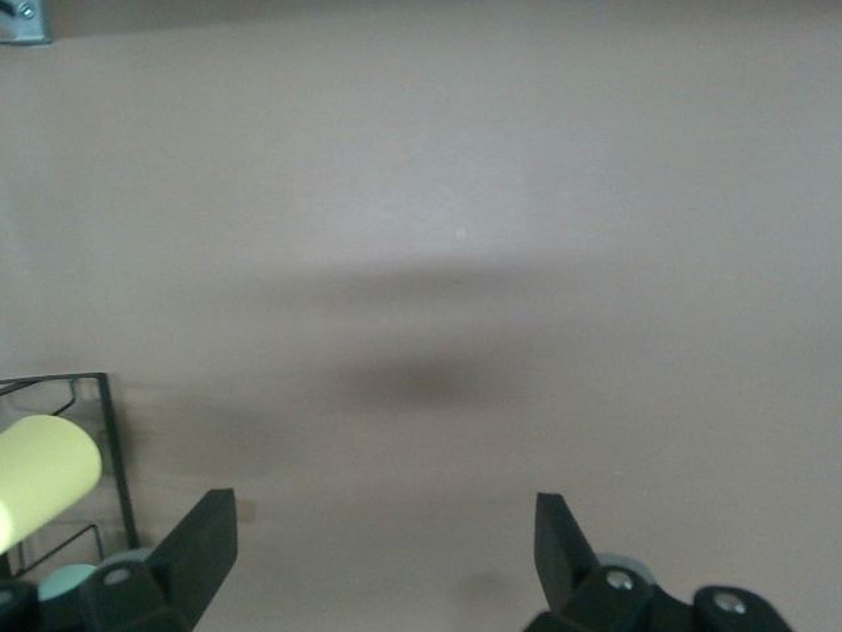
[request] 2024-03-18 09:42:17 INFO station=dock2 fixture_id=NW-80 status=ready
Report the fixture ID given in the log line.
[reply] The fixture ID is NW-80.
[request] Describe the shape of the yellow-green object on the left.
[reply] A cylinder with rounded edges
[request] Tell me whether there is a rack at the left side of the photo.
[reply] Yes, there is a rack at the left side.
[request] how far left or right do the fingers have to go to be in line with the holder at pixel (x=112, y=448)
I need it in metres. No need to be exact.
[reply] Left by 0.27 m
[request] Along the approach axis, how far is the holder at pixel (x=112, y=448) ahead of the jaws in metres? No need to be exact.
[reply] 0.29 m
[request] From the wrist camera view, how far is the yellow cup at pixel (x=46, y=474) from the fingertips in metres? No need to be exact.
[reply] 0.29 m
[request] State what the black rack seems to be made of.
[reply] It seems to be made of metal wire.
